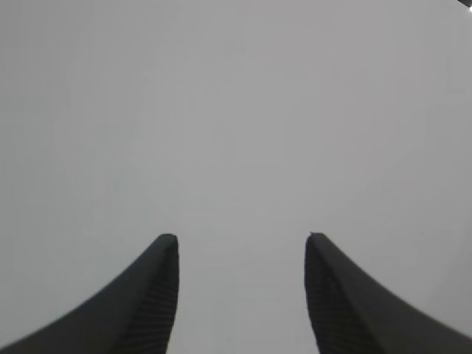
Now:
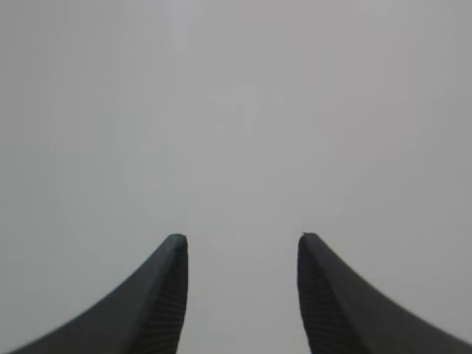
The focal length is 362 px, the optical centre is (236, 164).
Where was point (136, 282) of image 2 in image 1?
on the gripper
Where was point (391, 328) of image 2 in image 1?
on the gripper
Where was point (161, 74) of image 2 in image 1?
out of view
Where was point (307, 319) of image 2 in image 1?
on the gripper
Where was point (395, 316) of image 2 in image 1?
on the gripper
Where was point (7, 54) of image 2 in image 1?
out of view
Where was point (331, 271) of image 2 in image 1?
on the gripper
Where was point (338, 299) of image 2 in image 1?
on the gripper
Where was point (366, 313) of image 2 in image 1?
on the gripper
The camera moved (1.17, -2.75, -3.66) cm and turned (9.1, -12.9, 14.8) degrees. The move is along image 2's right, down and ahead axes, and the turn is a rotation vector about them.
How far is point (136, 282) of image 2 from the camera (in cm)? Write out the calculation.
Match in image 1: it moves with the camera, so can't triangulate
Depth by eye ~ 8.7 cm
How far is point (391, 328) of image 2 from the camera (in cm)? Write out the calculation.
Match in image 1: it moves with the camera, so can't triangulate
Depth by eye ~ 6.8 cm
